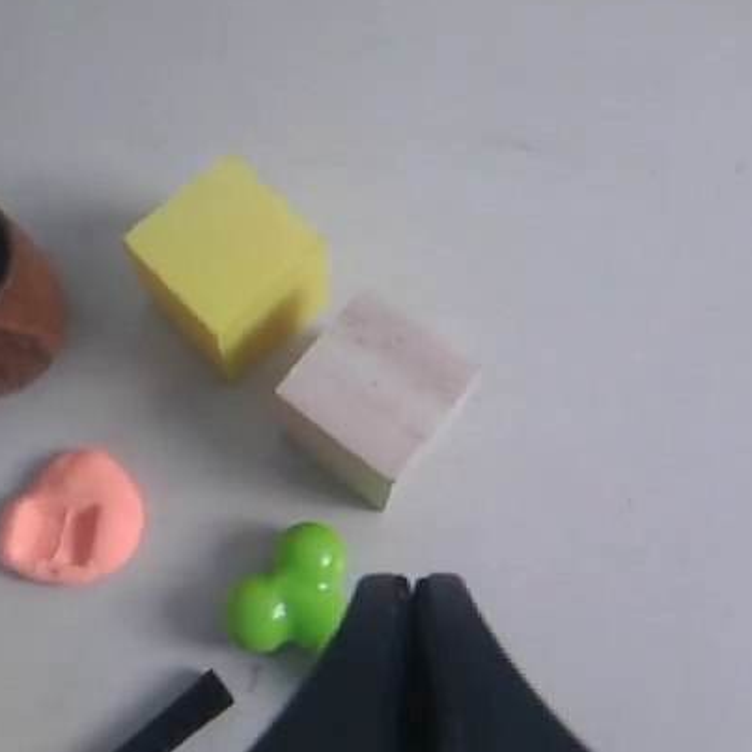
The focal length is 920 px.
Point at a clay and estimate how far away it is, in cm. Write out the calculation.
Position in the image: (73, 530)
Edge pixels: (32, 485), (116, 569)
Size in pixels = sqrt((116 - 32)**2 + (569 - 485)**2) = 119 px
Physical size ~ 5.4 cm
Distance from the camera = focal length * physical size / size in pixels = 920 * 5.4 / 119 = 41.7 cm
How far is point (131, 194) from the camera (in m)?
0.47
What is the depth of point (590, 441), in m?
0.44
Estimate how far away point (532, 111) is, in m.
0.50
